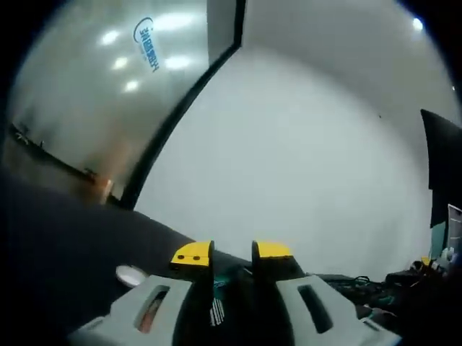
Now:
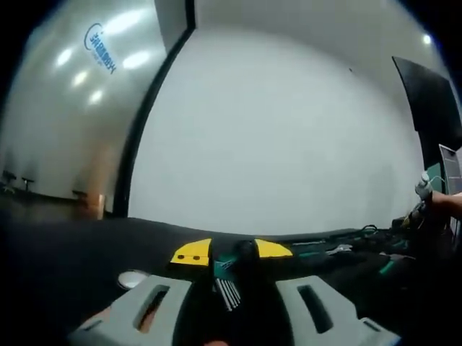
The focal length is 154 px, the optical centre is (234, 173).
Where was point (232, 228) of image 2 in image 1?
[231, 250]
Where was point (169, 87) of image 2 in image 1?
[204, 99]
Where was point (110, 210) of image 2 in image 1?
[118, 198]
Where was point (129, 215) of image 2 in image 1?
[135, 209]
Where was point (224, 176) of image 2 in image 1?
[236, 200]
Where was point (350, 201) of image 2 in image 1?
[351, 249]
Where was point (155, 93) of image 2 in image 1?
[190, 101]
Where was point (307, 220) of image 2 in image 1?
[305, 259]
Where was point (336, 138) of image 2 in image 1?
[352, 185]
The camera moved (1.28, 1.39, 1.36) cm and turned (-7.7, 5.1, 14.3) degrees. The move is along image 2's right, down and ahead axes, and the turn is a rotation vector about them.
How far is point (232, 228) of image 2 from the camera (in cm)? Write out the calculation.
Same point in image 1: (231, 250)
Lens distortion: too large to triangulate
Estimated depth ≈ 62.1 cm
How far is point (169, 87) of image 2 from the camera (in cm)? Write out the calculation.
Same point in image 1: (204, 99)
Lens distortion: too large to triangulate
Estimated depth ≈ 71.6 cm
